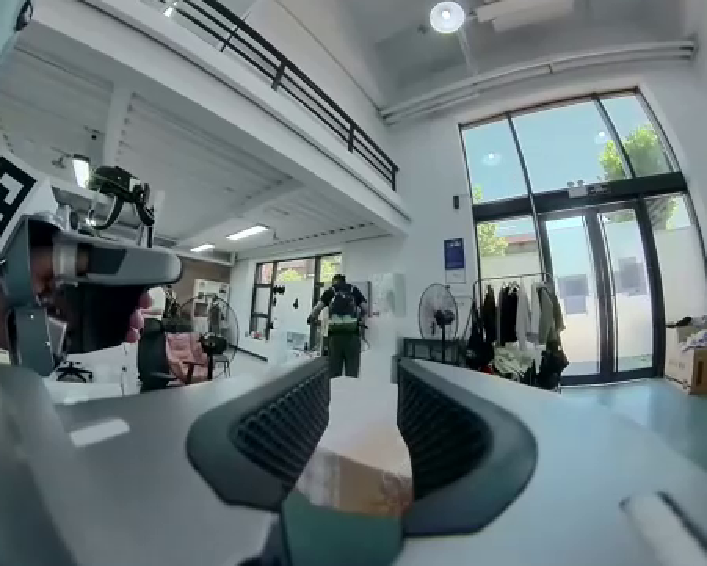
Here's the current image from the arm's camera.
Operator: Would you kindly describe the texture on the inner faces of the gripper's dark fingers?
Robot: They have a raised, grid-like texture of small bumps.
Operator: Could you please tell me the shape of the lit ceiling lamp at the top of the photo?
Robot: Round
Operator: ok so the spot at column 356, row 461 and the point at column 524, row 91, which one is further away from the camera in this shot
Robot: The point at column 524, row 91.
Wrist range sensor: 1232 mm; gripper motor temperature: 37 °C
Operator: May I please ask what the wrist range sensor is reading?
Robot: 1232 mm
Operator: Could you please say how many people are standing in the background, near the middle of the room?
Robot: One person
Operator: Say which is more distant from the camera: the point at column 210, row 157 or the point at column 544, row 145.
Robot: The point at column 544, row 145.
